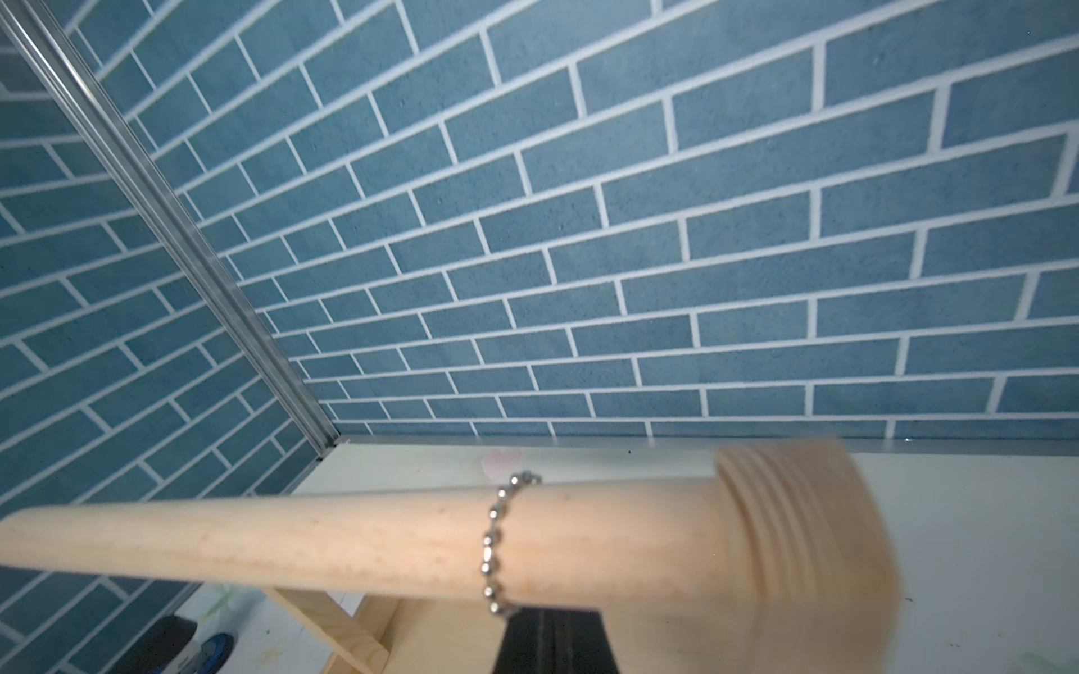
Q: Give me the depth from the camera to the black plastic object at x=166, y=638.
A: Depth: 322mm.
